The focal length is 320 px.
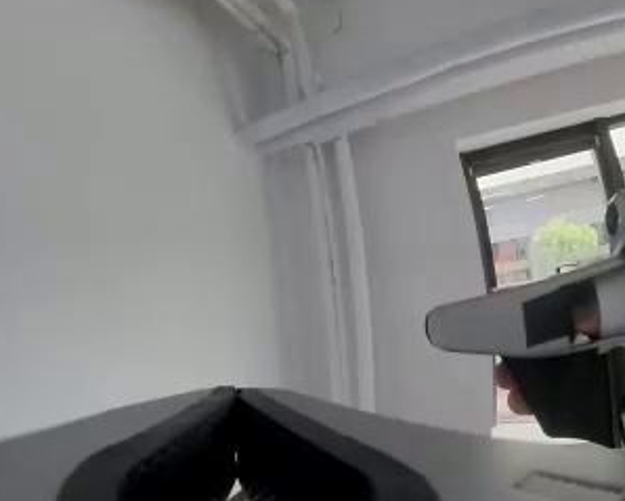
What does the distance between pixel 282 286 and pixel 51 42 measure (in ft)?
5.714

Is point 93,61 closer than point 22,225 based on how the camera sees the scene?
No

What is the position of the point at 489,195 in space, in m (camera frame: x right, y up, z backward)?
(1.106, 0.323, -1.928)

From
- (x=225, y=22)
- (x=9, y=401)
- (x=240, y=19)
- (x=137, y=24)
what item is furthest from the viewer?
(x=225, y=22)

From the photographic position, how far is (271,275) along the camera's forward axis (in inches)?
73.97

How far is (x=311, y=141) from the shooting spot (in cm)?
184.8

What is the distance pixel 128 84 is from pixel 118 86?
6.4cm

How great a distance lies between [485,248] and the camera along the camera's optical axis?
70.91 inches

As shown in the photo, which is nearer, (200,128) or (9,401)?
(9,401)

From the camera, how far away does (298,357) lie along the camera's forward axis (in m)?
2.017

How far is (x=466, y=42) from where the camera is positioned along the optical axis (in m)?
1.275

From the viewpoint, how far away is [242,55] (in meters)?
2.005

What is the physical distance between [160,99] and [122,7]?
528 millimetres

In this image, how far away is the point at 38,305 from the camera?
695 mm

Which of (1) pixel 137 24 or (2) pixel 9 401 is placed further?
(1) pixel 137 24

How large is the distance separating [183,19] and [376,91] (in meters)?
1.184

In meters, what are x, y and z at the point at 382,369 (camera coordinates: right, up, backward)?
(0.421, -0.684, -1.821)

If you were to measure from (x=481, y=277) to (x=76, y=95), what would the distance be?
6.796 feet

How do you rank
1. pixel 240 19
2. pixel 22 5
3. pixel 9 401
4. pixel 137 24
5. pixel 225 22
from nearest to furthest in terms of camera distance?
pixel 9 401, pixel 22 5, pixel 137 24, pixel 240 19, pixel 225 22

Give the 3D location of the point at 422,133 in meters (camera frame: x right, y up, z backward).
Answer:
(0.663, 0.674, -1.822)

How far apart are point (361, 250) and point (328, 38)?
1.420 metres

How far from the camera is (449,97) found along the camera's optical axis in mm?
1603

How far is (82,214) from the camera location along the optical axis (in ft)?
2.834
